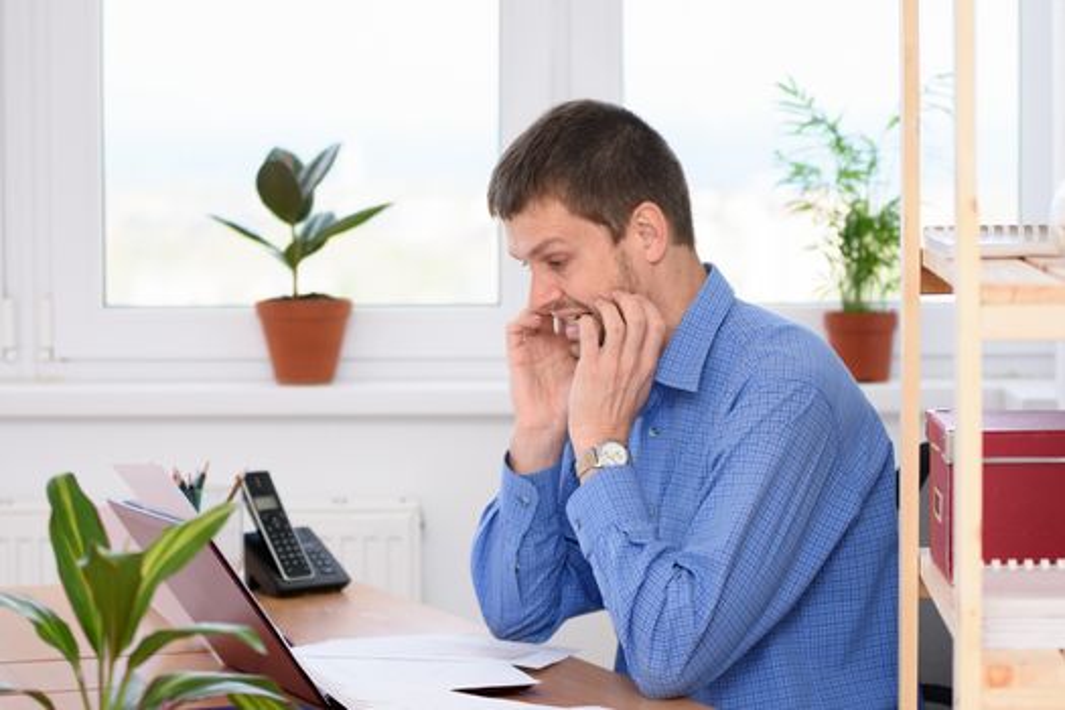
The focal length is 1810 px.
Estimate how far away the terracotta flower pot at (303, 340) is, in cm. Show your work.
Endpoints: (255, 309), (351, 309)
Real size ~ 17.9 cm
Size in pixels = 351 - 255 = 96 px
Depth = focal length * real size / size in pixels = 1810 * 17.9 / 96 = 337.5 cm
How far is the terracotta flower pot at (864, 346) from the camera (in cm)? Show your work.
Endpoints: (824, 323), (897, 323)
Real size ~ 13.7 cm
Size in pixels = 897 - 824 = 73 px
Depth = focal length * real size / size in pixels = 1810 * 13.7 / 73 = 339.7 cm
